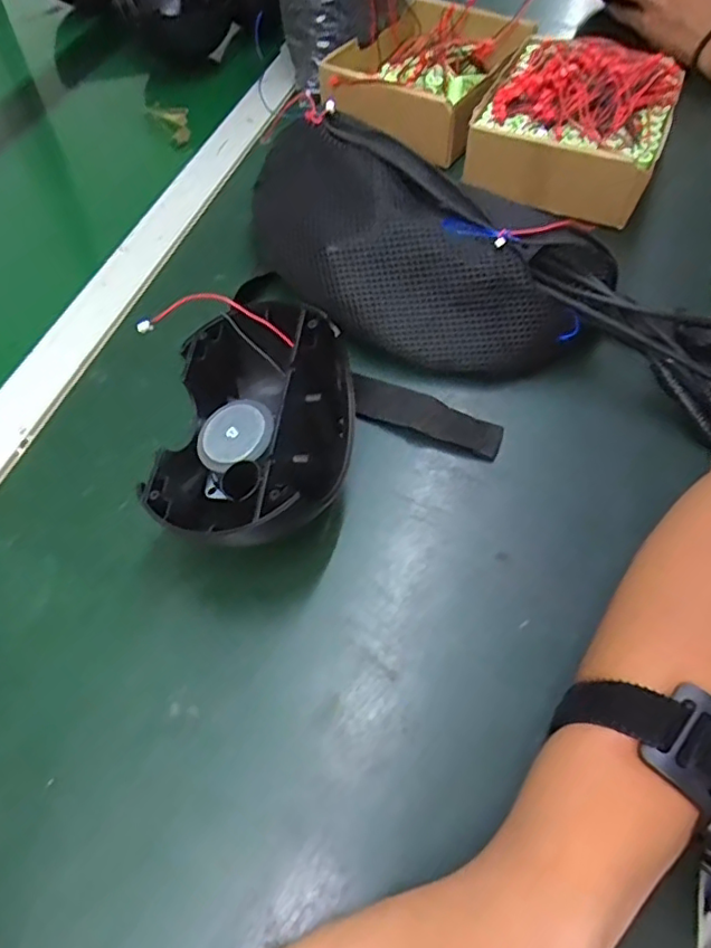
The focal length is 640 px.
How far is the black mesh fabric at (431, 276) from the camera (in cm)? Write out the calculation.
Endpoints: (259, 172), (573, 325)
Actual size: about 23.2 cm
Apparent size = sqrt((573 - 259)^2 + (325 - 172)^2) = 349 px
Depth = focal length * actual size / apparent size = 640 * 23.2 / 349 = 42.5 cm
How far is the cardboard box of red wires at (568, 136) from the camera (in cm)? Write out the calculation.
Endpoints: (483, 96), (663, 148)
Actual size: about 14.1 cm
Apparent size = sqrt((663 - 483)^2 + (148 - 96)^2) = 187 px
Depth = focal length * actual size / apparent size = 640 * 14.1 / 187 = 48.3 cm
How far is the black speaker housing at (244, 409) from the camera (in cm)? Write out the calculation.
Endpoints: (262, 301), (262, 544)
Actual size: about 13.0 cm
Apparent size = 544 - 301 = 243 px
Depth = focal length * actual size / apparent size = 640 * 13.0 / 243 = 34.2 cm
